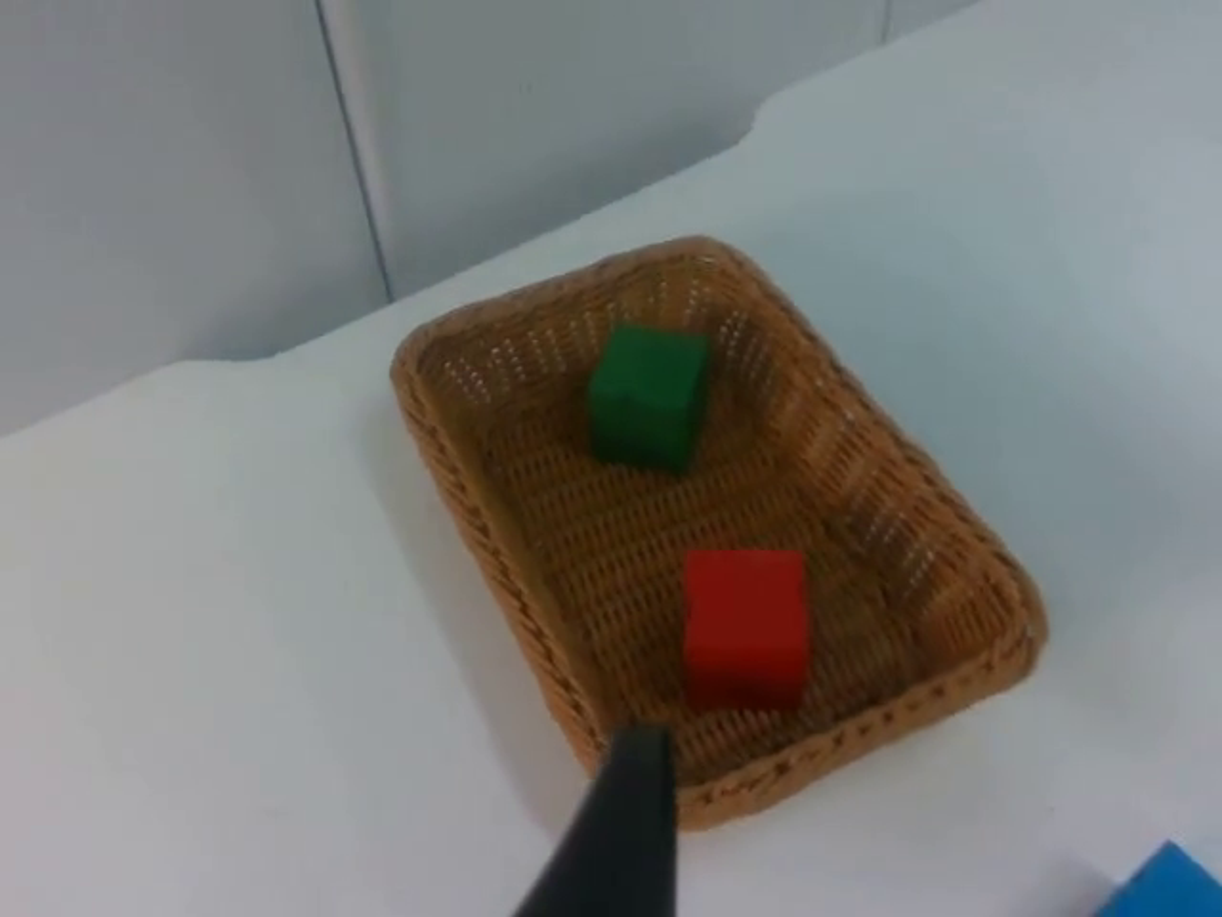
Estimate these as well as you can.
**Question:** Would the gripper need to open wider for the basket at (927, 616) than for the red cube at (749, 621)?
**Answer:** yes

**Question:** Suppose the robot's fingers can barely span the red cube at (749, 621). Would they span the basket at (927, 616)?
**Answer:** no

